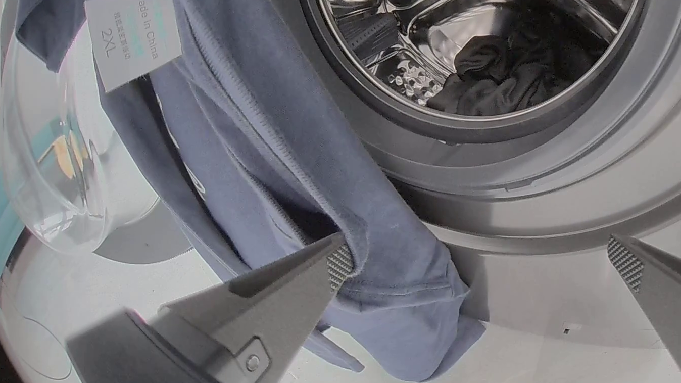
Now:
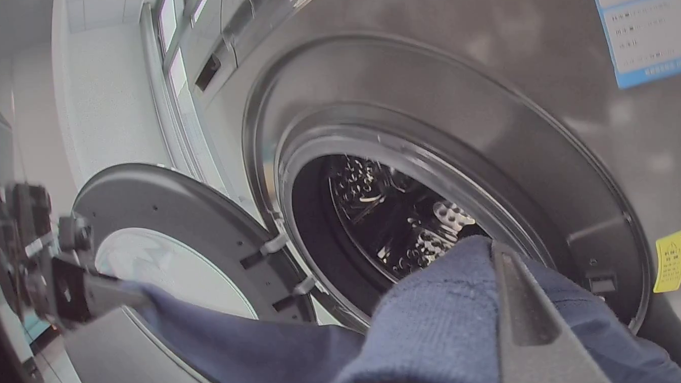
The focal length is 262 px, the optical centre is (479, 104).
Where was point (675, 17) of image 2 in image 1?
out of view
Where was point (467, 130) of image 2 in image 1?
out of view
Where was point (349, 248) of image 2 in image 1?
[314, 12]
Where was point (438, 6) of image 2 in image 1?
out of view
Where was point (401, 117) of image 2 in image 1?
out of view
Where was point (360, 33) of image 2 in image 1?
out of view
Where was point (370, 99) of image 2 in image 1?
out of view
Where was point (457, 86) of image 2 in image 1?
out of view
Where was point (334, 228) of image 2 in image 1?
out of view
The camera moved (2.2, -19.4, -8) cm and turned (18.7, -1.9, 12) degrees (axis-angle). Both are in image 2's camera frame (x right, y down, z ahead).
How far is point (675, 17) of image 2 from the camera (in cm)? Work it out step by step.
Match in image 1: out of view, so can't triangulate
Depth by eye ≈ 9.8 cm
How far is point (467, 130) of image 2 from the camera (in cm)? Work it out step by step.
Match in image 1: out of view, so can't triangulate
Depth by eye ≈ 15.5 cm
